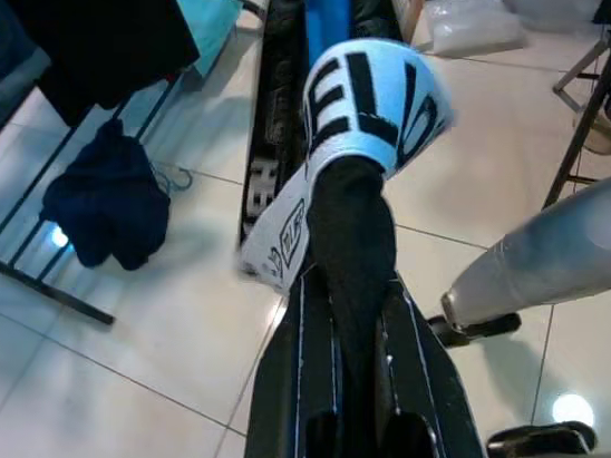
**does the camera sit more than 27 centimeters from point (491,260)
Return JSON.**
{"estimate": true}

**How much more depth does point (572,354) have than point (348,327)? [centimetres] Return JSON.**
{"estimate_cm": 82.4}

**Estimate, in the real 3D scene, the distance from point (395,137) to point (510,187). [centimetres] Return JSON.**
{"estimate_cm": 103.0}

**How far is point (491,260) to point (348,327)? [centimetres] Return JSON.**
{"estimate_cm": 53.5}

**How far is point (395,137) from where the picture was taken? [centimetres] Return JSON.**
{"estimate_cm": 10.7}

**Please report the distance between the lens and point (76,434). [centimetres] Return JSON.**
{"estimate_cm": 96.3}

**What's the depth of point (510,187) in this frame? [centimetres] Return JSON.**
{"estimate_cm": 103.1}

